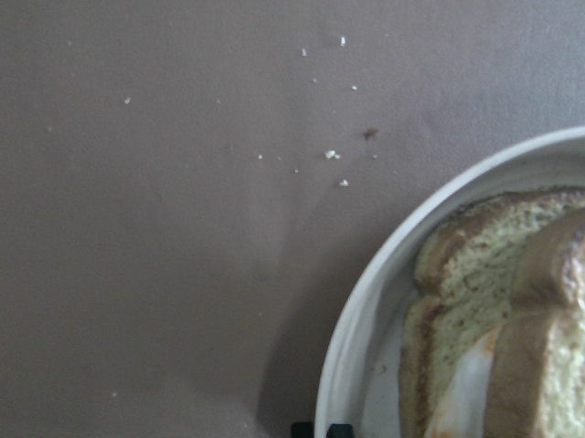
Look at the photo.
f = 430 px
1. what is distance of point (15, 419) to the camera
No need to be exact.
By my estimate, point (15, 419) is 135 millimetres from the camera.
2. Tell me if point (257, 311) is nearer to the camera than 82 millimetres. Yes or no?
No
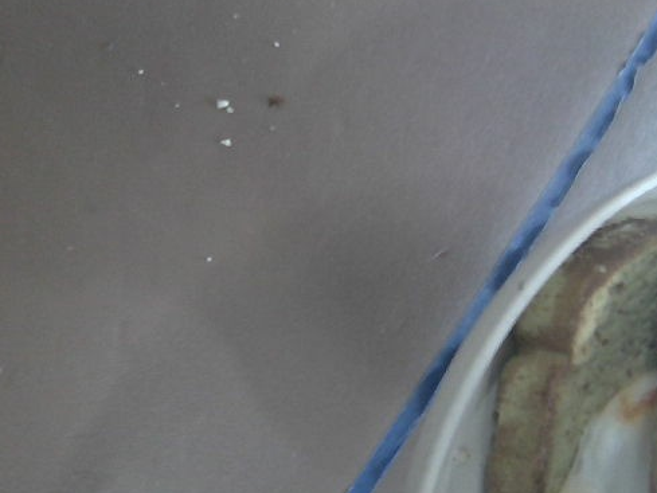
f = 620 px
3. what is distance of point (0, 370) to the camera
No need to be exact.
By my estimate, point (0, 370) is 183 millimetres from the camera.
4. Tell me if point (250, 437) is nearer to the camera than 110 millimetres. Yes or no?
No
